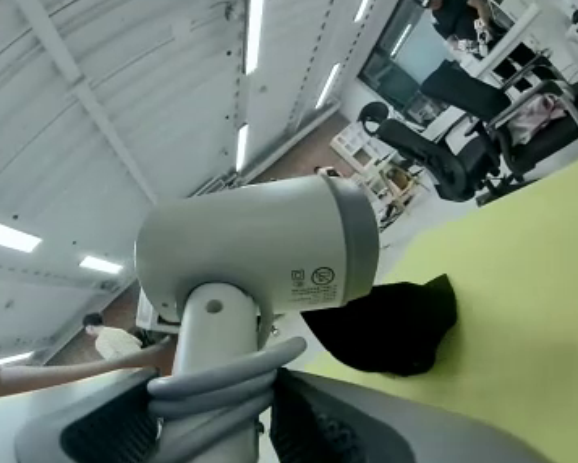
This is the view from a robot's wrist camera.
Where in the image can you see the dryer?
(255, 243)
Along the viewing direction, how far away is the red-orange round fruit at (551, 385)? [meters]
I can't answer that: there isn't a red-orange round fruit in the photo.
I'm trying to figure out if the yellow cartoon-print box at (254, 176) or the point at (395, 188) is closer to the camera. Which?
I'd need a view that shows the yellow cartoon-print box, and this one doesn't.
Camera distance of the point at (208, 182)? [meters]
In camera coordinates, the point at (208, 182) has a depth of 4.76 meters.
